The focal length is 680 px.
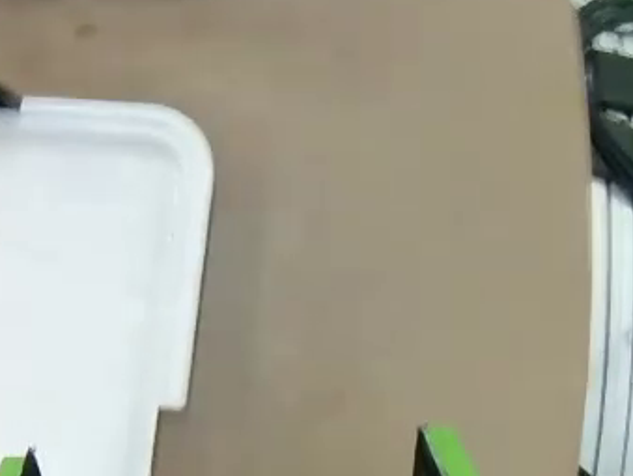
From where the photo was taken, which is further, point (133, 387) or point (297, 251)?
point (297, 251)

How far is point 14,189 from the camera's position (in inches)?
15.79

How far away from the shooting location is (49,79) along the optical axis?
1.396ft

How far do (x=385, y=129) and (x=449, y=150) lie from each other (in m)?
0.044

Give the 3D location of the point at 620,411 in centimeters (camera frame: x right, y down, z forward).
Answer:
(27.9, 15.2, 55.8)

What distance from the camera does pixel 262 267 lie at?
0.409 meters

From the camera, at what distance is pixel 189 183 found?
39.2 centimetres

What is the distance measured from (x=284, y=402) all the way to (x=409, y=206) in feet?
0.474

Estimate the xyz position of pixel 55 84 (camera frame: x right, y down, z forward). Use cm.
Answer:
(-17.4, -10.5, 42.5)

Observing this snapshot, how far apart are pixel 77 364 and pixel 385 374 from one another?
0.609 feet

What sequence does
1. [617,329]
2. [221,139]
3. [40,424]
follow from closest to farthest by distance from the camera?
[40,424]
[221,139]
[617,329]

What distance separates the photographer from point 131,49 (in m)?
0.435

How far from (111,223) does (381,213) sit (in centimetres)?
16.9

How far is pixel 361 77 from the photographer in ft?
1.459

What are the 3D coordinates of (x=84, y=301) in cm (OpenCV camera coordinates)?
(-13.9, 3.9, 39.0)

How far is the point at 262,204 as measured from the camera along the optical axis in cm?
41.8

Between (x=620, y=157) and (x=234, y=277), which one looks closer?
(x=234, y=277)

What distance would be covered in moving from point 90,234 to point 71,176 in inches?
1.59

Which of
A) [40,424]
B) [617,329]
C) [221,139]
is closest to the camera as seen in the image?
[40,424]

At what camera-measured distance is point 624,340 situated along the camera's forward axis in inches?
22.61

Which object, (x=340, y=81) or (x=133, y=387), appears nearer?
(x=133, y=387)

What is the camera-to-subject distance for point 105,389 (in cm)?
38.0

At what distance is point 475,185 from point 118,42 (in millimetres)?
258
